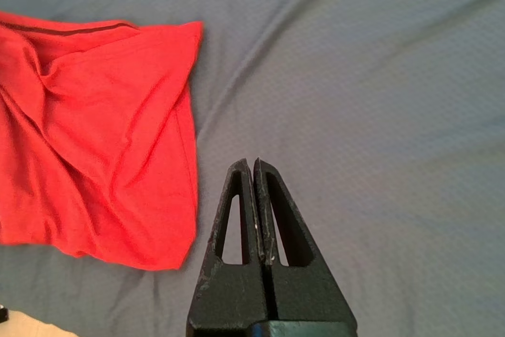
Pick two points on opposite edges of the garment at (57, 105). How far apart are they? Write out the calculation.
True size ~ 29.0 cm
Opposite edges: (46, 244), (65, 23)
Size in pixels = sqrt((65 - 46)**2 + (244 - 23)**2) = 222 px
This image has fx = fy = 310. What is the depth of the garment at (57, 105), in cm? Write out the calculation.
Depth = focal length * true size / size in pixels = 310 * 29.0 / 222 = 40.5 cm
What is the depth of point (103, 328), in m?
0.361
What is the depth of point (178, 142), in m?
0.344
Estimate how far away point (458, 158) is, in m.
0.259
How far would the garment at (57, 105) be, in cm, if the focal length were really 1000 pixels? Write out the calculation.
Depth = focal length * true size / size in pixels = 1000 * 29.0 / 222 = 130.6 cm
